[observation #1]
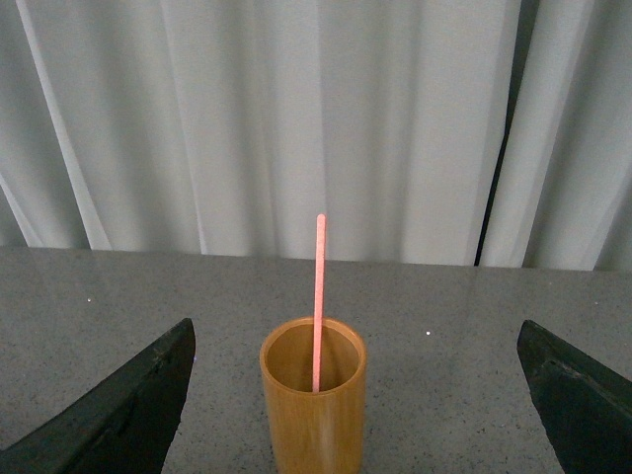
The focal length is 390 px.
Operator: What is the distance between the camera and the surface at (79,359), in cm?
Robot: Estimated at 47.3 centimetres.
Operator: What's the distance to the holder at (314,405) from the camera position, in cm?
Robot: The camera is 26.8 centimetres from the holder at (314,405).
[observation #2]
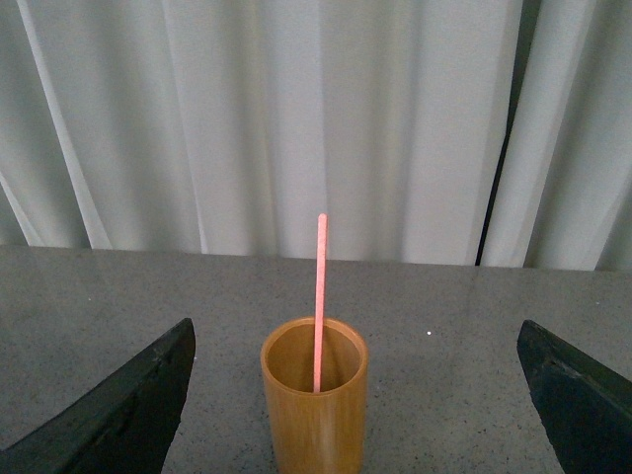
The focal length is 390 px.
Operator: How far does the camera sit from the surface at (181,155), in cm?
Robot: Around 60.7 centimetres.
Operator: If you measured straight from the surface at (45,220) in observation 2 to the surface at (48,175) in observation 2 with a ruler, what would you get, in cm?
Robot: Around 8.7 centimetres, point to point.
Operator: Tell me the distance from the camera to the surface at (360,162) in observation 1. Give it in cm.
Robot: Roughly 57.6 centimetres from the viewpoint.
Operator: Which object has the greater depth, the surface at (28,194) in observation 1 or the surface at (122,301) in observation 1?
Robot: The surface at (28,194) in observation 1 is the more distant one.
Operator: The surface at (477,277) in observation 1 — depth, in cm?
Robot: Somewhere near 60.2 centimetres.
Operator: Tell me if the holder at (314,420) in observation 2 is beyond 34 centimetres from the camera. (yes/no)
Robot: no
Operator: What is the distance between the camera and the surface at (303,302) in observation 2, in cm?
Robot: About 55.7 centimetres from the camera.
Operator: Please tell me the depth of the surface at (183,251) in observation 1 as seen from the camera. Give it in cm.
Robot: The camera is 70.7 centimetres from the surface at (183,251) in observation 1.
